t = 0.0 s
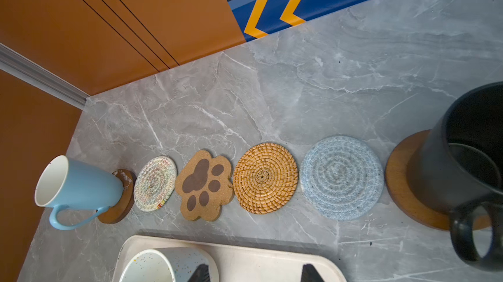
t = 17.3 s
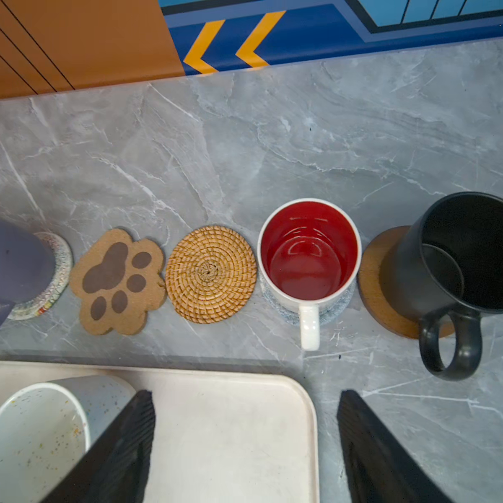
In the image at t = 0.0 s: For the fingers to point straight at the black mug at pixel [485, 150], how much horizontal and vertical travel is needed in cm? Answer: Right: 23.1 centimetres, then up: 0.8 centimetres.
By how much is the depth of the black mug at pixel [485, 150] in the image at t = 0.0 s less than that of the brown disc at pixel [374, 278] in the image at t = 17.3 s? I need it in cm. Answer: 9.2 centimetres.
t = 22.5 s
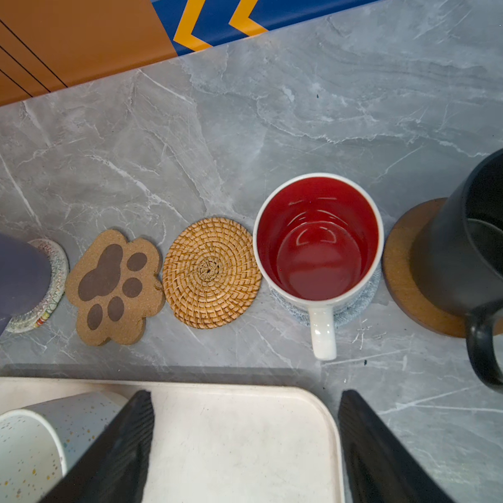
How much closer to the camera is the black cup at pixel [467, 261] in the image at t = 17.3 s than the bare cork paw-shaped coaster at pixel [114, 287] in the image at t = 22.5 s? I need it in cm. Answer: 4.6 centimetres.
